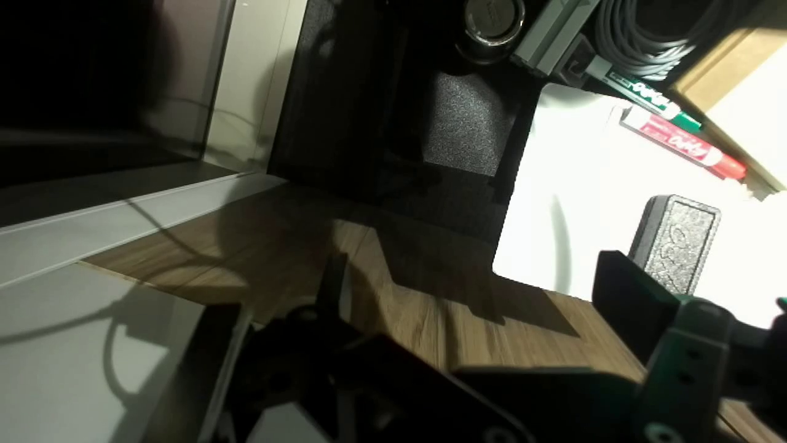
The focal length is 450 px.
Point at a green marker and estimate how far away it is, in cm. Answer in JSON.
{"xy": [646, 96], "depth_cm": 43.2}
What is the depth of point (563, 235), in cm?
45.3
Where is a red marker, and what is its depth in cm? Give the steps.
Location: (685, 141)
Opposite edges: (625, 112), (744, 176)
Size in pixels = √((744 − 625)² + (176 − 112)²) = 135 px
True size ≈ 12.5 cm
Depth = focal length × true size / size in pixels = 450 × 12.5 / 135 = 41.7 cm
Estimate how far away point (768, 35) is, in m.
0.40
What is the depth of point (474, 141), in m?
0.50
